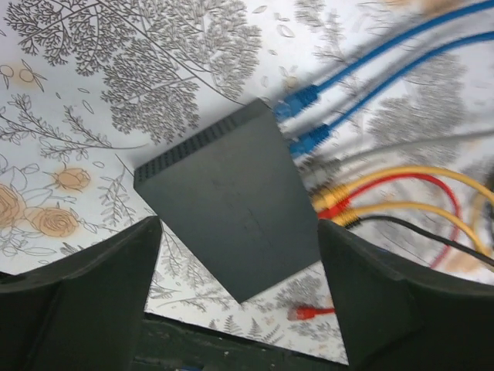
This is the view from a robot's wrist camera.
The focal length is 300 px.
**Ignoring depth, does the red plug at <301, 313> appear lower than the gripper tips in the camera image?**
yes

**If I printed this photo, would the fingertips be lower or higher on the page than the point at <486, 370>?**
higher

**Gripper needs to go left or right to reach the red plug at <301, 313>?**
right

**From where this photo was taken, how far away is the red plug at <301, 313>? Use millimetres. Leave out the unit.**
346

